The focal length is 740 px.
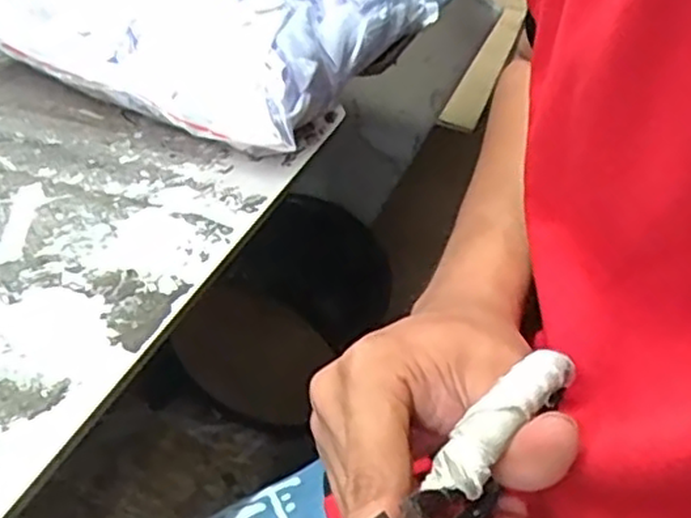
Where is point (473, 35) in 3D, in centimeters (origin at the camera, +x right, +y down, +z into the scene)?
(16.5, -28.8, 95.5)

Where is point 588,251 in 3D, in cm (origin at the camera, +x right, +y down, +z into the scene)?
(9.9, -0.3, 30.8)

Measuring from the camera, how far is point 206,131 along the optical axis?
0.457 meters

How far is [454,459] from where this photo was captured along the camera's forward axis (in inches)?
8.37

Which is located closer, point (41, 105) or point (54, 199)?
point (54, 199)

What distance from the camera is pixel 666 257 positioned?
269mm

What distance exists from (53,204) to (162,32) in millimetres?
143

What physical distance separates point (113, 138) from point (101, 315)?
0.171 metres

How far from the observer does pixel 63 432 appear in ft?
1.046

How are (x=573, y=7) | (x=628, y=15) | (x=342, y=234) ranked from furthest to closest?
(x=342, y=234) > (x=573, y=7) > (x=628, y=15)

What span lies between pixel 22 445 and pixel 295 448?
98.9cm

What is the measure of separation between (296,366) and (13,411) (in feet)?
3.015

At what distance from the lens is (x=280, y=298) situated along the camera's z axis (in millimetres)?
1164

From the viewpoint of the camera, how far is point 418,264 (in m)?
1.323

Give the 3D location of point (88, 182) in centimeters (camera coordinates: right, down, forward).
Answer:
(-16.0, -4.7, 45.3)

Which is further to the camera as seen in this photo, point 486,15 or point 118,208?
point 486,15

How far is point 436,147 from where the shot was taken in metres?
1.211

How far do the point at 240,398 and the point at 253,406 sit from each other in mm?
26

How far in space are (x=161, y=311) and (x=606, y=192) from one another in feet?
0.715

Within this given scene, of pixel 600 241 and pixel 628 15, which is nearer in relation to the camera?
pixel 628 15

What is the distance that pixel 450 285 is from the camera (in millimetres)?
330

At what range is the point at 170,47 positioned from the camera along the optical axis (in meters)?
0.484

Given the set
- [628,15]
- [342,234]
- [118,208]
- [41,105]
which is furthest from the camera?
[342,234]
